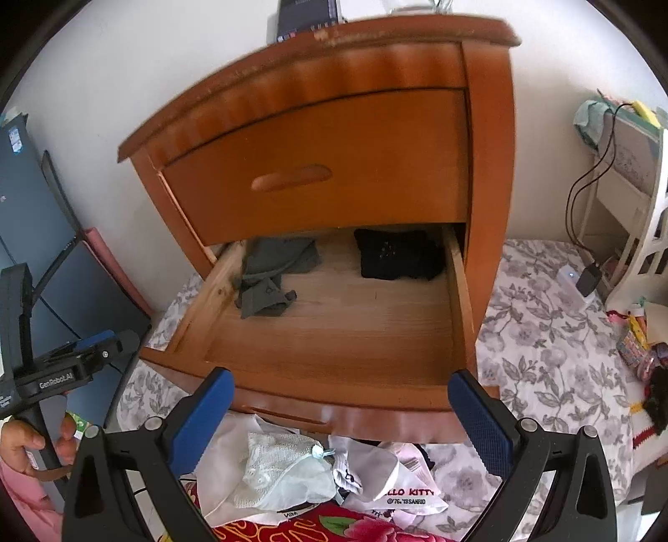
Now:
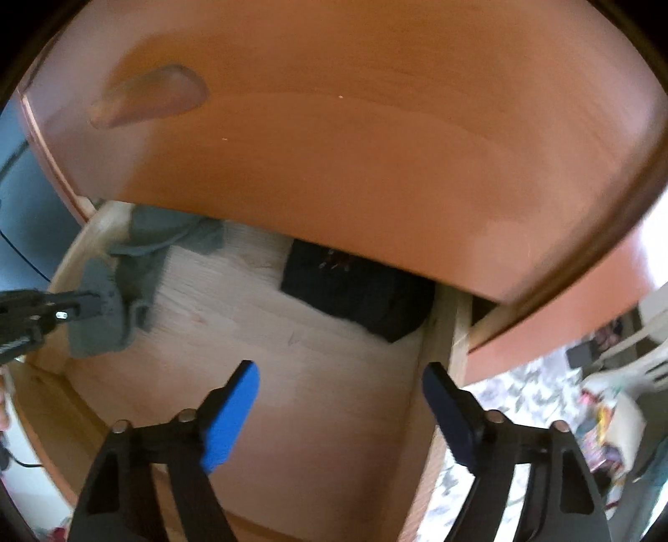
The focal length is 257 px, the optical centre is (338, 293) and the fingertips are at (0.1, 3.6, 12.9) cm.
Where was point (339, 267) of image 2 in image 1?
[390, 254]
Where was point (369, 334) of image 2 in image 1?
[416, 280]
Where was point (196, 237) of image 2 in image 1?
[301, 261]
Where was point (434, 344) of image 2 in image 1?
[451, 275]
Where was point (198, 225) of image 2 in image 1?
[300, 256]
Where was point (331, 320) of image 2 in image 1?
[394, 281]
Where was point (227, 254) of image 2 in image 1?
[322, 269]
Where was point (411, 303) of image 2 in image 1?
[434, 258]
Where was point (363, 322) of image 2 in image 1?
[410, 275]
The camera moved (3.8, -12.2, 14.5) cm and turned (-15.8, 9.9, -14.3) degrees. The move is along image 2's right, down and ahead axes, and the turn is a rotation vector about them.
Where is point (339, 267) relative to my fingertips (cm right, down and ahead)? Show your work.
Same point in image 1: (390, 254)
Lens distortion: small
Without the rotation = (390, 254) rotated by (15.8, -9.9, 14.3) degrees = (365, 189)
Shift in y = 189 − 267 = -78 px
Pixels from centre = 189 − 293 = -104 px
Depth = (focal length × move down − pixels from centre × move ahead) / shift = (257 × (-12.2) − (-104) × 14.5) / (-78) = (-3135.4 − (-1508)) / (-78) = -1627.4 / (-78) = 20.9 cm
Right of the camera = (x − centre x) × depth / focal length = (339 − 338) × 20.9 / 257 = 0.1 cm
Down from the camera = (y − centre y) × depth / focal length = (267 − 293) × 20.9 / 257 = -2.1 cm
Offset = (right, down, depth) − fingertips = (0.1, -2.1, 20.9) − (0.1, 3.6, 12.9) = (0.0, -5.7, 8.0) cm
Between the fingers? no
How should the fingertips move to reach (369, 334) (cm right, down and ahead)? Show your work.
Same point in image 1: (416, 280)
Lens distortion: small
Without the rotation = (416, 280) rotated by (15.8, -9.9, 14.3) degrees = (382, 223)
Shift in y = 223 − 334 = -111 px
Pixels from centre = 223 − 293 = -70 px
Depth = (focal length × move down − pixels from centre × move ahead) / shift = (257 × (-12.2) − (-70) × 14.5) / (-111) = (-3135.4 − (-1015)) / (-111) = -2120.4 / (-111) = 19.1 cm
Right of the camera = (x − centre x) × depth / focal length = (369 − 338) × 19.1 / 257 = 2.3 cm
Down from the camera = (y − centre y) × depth / focal length = (334 − 293) × 19.1 / 257 = 3.0 cm
Offset = (right, down, depth) − fingertips = (2.3, 3.0, 19.1) − (0.1, 3.6, 12.9) = (2.2, -0.6, 6.2) cm
Between the fingers? no
